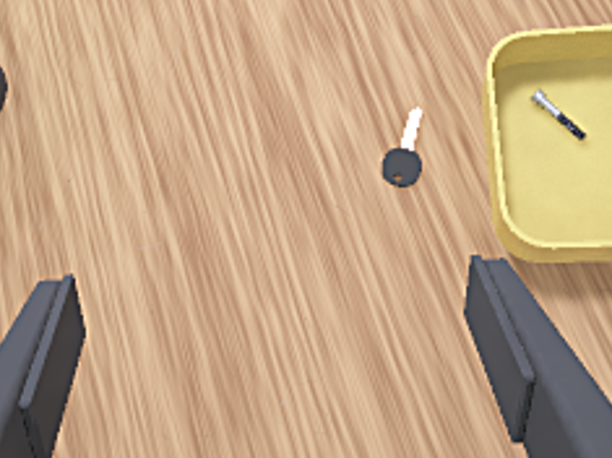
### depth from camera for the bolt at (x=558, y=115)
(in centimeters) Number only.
37.4

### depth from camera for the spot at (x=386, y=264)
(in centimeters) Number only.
37.6

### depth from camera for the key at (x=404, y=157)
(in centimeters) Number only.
38.5

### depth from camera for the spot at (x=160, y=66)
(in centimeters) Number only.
42.3

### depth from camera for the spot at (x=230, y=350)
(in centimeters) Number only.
37.6

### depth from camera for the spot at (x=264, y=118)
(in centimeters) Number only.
40.5

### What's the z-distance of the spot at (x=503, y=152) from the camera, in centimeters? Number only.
37.9

